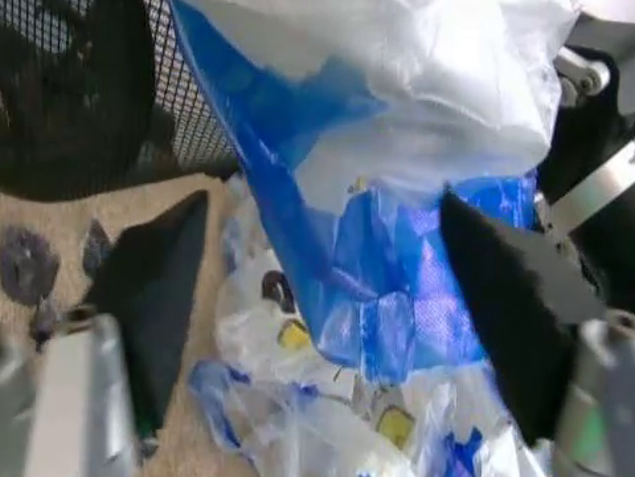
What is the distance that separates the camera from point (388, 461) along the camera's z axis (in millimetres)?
566

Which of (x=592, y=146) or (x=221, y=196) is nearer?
(x=592, y=146)

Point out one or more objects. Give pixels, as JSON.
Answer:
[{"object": "trash bin", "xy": [25, 45]}]

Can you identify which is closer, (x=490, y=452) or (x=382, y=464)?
(x=382, y=464)

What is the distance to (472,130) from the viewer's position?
0.410 feet

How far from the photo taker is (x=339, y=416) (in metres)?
0.575

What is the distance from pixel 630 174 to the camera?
20.8cm

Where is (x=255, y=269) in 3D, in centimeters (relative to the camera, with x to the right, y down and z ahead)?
(-9.3, 3.5, 64.5)

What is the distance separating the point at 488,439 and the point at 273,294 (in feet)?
1.280

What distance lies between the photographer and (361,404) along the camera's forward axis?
70.1cm

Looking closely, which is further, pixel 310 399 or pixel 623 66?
pixel 310 399

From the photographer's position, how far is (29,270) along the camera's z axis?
1.321 ft

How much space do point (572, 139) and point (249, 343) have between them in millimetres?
421

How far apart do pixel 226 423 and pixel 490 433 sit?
434 mm

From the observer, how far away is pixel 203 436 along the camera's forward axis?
52.9 centimetres

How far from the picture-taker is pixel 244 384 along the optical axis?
55.9 centimetres

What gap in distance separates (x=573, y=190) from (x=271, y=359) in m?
0.404

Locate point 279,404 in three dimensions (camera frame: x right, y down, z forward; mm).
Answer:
(-51, 167, 580)
